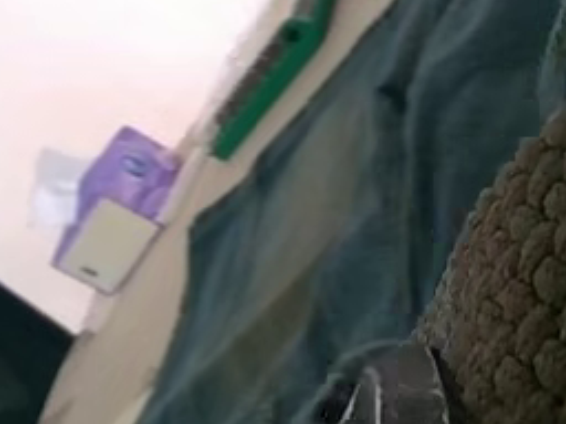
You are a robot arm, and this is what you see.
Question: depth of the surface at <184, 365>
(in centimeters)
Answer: Approximately 46.5 cm

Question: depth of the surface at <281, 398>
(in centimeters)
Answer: Approximately 30.6 cm

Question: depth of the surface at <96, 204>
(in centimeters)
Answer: Approximately 78.2 cm

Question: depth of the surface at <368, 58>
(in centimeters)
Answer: Approximately 44.1 cm

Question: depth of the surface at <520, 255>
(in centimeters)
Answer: Approximately 7.3 cm

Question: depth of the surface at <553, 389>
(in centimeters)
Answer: Approximately 6.4 cm

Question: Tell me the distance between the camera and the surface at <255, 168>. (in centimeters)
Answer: Approximately 52.7 cm

